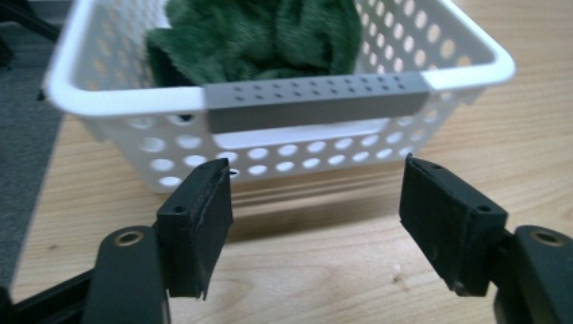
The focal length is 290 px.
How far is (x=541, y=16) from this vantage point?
0.983 ft

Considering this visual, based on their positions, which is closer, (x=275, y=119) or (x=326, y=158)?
(x=275, y=119)

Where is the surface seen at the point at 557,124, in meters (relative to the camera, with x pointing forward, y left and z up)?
(0.207, -0.193, 0.027)

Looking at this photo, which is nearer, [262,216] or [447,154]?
[262,216]

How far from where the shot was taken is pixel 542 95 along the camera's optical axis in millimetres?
226

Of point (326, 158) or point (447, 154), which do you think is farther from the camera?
point (447, 154)

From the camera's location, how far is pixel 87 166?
16.8 centimetres

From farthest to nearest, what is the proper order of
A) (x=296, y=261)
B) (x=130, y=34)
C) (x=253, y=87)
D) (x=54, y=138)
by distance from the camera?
(x=54, y=138) > (x=130, y=34) > (x=296, y=261) > (x=253, y=87)

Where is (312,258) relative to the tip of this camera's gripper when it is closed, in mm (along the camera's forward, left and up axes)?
(33, -3, -41)

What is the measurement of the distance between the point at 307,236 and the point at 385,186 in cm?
5.6

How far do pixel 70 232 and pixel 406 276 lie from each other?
0.554 ft

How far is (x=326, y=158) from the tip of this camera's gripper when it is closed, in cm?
4.5

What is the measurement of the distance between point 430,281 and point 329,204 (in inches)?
2.45

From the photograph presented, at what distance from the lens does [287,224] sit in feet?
0.512

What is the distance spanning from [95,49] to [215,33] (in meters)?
0.062

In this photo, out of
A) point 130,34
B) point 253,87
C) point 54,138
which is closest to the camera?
point 253,87

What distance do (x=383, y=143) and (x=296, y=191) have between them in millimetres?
54

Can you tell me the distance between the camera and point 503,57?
0.122 metres

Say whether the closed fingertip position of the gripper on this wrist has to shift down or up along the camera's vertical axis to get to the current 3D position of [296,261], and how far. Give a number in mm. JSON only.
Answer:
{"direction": "down", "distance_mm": 42}

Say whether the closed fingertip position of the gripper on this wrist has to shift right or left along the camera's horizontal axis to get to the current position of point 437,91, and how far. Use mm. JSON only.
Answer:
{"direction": "right", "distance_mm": 46}

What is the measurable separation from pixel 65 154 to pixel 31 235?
0.050 meters

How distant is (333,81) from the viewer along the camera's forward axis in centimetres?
10.3

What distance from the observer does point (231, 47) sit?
0.545ft

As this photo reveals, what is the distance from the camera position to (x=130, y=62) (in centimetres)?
16.2

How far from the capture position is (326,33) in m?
0.155

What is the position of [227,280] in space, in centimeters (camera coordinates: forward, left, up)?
(13.9, 2.8, -5.6)

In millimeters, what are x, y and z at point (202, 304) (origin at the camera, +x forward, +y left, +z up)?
(133, 39, -65)
